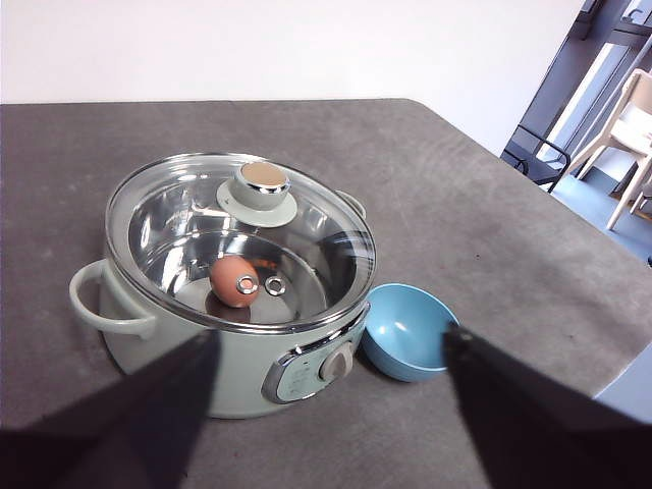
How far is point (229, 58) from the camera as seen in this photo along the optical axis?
0.86 meters

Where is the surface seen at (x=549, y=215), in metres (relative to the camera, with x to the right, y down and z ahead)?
(0.428, -0.059, 0.920)

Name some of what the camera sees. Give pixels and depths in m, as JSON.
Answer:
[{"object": "brown egg", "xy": [233, 281], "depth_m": 0.454}]

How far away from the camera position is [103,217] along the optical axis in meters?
0.56

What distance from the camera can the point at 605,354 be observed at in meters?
0.64

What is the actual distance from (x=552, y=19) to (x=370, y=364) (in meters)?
1.27

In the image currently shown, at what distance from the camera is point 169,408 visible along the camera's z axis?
3.35 inches

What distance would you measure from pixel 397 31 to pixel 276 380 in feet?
2.97

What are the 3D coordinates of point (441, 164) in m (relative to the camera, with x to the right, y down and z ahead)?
(0.223, -0.167, 0.958)

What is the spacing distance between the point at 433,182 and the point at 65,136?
2.019 ft

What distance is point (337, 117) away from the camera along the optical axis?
99.0cm

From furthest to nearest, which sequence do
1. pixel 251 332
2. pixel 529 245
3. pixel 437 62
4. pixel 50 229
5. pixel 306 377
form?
pixel 437 62 > pixel 529 245 > pixel 50 229 > pixel 306 377 > pixel 251 332

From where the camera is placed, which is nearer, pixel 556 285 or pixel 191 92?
pixel 556 285

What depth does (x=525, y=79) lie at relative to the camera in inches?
58.08

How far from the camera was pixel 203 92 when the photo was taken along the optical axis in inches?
34.42

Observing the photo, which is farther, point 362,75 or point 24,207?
point 362,75

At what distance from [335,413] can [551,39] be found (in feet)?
4.54

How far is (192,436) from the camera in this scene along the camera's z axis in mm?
85
